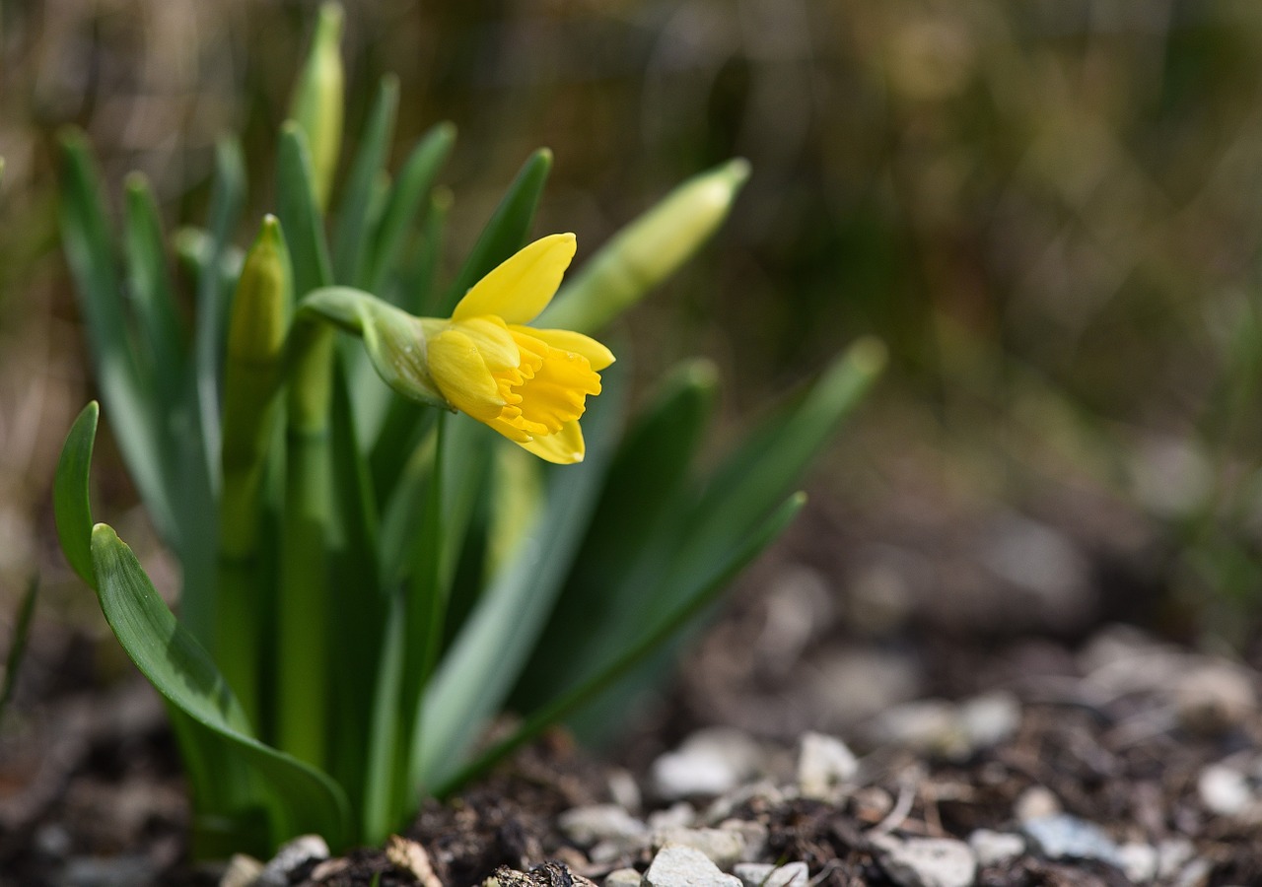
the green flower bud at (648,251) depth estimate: 30.3 cm
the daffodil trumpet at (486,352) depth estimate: 24.9 cm
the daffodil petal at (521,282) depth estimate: 25.4 cm
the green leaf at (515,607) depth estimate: 33.4 cm
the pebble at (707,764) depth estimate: 33.6 cm
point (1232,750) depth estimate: 34.8 cm
